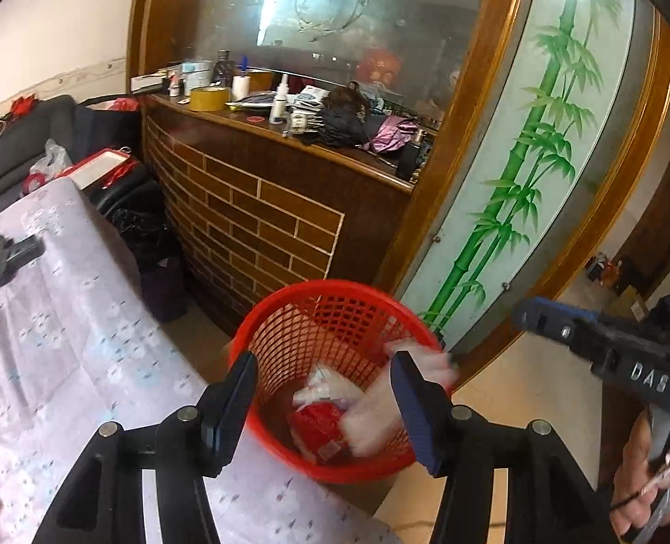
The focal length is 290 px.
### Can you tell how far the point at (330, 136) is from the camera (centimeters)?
The point at (330, 136) sits about 46.0 centimeters away.

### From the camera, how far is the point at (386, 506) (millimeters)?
Roughly 721 millimeters from the viewpoint.

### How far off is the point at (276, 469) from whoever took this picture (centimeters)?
It's roughly 19.4 centimeters from the lens.

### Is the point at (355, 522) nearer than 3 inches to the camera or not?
No.

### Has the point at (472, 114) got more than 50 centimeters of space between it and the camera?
No.

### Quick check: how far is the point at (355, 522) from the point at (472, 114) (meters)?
Estimated: 0.490 meters.

